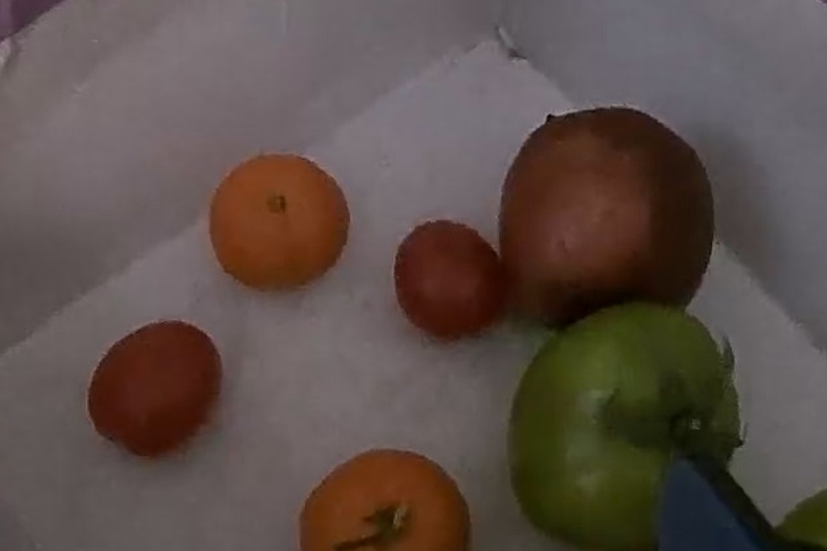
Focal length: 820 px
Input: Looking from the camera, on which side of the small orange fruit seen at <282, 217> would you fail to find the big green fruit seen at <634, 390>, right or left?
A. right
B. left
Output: B
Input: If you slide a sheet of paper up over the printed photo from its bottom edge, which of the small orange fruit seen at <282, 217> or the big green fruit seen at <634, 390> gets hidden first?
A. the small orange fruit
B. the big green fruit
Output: B
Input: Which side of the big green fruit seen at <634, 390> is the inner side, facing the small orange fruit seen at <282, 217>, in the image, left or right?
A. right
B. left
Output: B
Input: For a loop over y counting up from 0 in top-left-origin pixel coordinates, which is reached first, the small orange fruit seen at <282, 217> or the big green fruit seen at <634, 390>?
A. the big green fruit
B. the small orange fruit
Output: B
